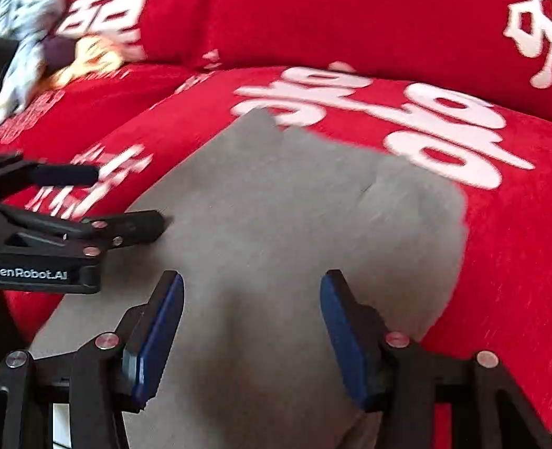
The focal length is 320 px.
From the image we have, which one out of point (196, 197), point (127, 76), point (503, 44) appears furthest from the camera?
point (127, 76)

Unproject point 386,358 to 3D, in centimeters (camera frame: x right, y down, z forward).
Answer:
(2.9, 3.5, 7.6)

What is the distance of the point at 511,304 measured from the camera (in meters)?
0.166

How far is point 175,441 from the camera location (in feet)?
0.371

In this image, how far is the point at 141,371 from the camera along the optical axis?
0.070m

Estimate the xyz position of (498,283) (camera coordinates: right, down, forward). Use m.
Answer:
(0.151, 0.043, 0.179)

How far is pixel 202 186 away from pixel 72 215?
6.95 inches

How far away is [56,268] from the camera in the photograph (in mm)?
105

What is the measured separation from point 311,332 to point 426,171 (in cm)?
12.9

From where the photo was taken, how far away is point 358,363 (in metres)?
0.077

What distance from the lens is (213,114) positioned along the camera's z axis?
1.267ft

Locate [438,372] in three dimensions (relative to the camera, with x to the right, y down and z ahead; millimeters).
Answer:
(44, 40, 72)

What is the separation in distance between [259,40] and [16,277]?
0.494m

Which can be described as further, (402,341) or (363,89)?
(363,89)

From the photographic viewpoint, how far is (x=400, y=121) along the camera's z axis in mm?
326

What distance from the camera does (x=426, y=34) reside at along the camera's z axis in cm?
32.8

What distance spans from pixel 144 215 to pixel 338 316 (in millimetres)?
122

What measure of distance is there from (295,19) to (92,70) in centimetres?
55.2

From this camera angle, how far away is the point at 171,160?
31.9cm

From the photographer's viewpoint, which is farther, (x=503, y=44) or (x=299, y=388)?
(x=503, y=44)

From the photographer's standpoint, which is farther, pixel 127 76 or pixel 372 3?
pixel 127 76

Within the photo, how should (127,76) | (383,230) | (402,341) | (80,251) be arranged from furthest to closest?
(127,76) → (383,230) → (80,251) → (402,341)

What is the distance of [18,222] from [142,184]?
7.50 inches
